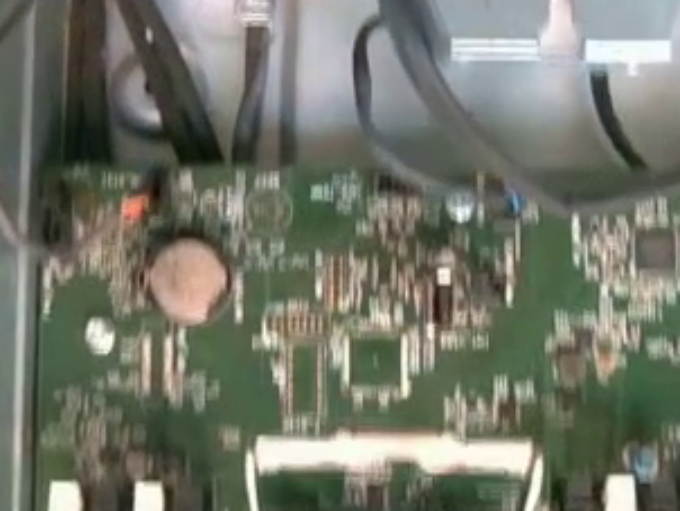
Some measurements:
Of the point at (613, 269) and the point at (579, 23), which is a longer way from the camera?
The point at (613, 269)
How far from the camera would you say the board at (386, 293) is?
23.5 cm
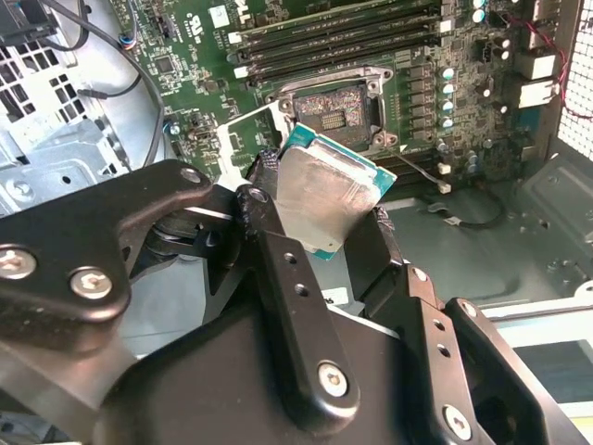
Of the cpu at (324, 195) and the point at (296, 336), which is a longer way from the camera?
The cpu at (324, 195)
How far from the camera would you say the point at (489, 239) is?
29.0 cm
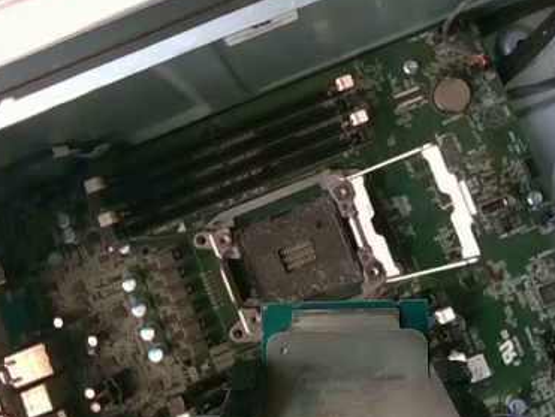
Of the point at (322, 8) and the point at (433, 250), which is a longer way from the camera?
The point at (433, 250)
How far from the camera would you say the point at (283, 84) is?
33.2 cm
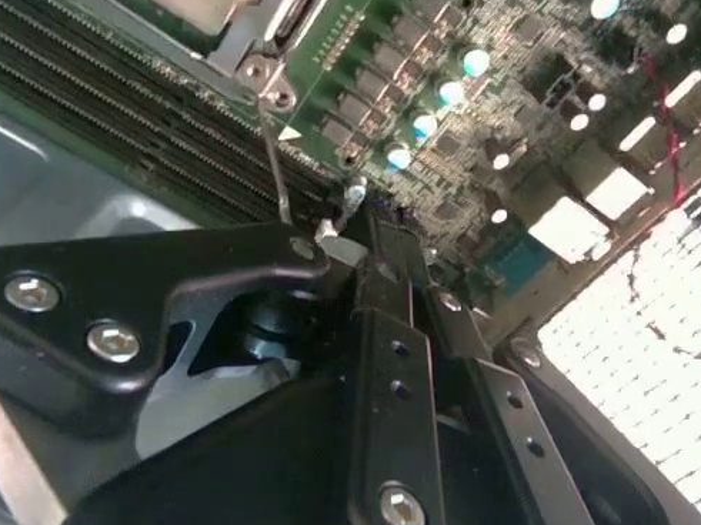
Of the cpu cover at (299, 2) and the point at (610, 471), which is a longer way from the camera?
The cpu cover at (299, 2)
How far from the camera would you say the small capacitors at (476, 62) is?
18.2 cm
